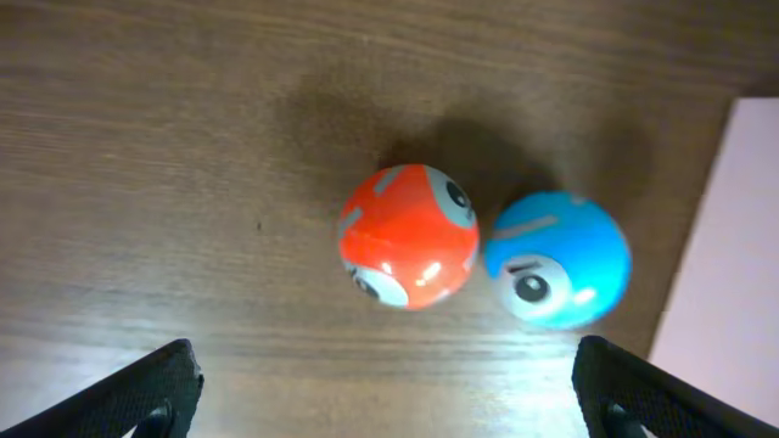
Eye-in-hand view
The blue ball at <559, 258>: left or right of the hand? Reply in plain English.
To bring the tool in line with the blue ball at <559, 258>, nudge it right.
How far left/right, up/down and in/out from the fingertips is the orange ball at <408, 237>? Reply in plain English.
Relative to the jaws and in their own frame, the orange ball at <408, 237> is 0.7 cm right, 0.3 cm up and 5.6 cm forward.
Along the approach vector, what's the offset from the TCP to the blue ball at <559, 258>? Reply in plain English.
Along the tool axis, the blue ball at <559, 258> sits beyond the tool tip by 5.8 cm.
